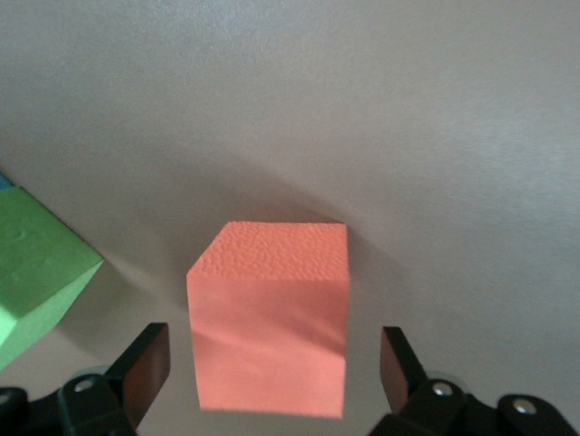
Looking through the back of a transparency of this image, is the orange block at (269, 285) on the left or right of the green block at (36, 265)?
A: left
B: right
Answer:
A
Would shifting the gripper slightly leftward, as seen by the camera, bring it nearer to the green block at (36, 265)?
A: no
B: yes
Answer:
B
